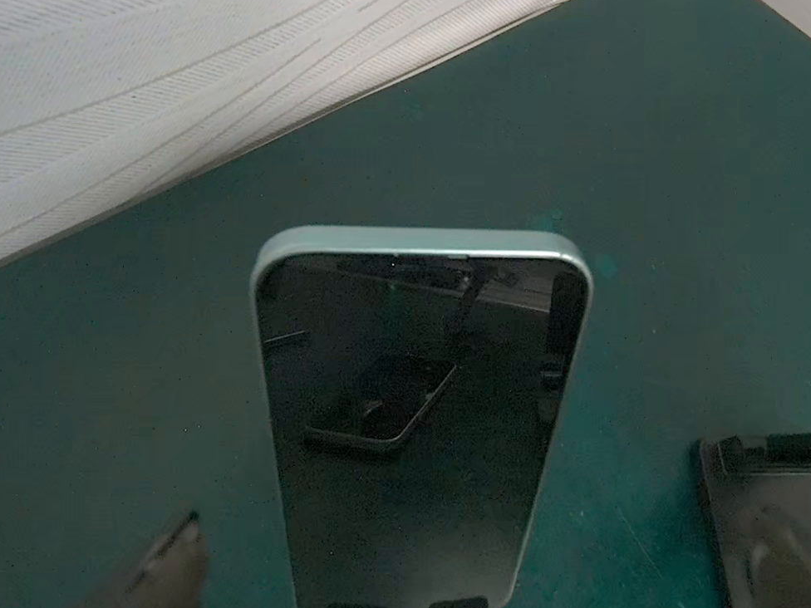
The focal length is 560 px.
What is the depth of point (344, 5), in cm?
32.9
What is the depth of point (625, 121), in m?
0.392
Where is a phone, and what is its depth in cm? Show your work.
Pixel: (421, 430)
Endpoints: (272, 437), (552, 437)
Apparent size = 552 - 272 = 280 px
Physical size ≈ 6.9 cm
Depth = focal length × physical size / apparent size = 560 × 6.9 / 280 = 13.8 cm
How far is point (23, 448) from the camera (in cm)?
24.6
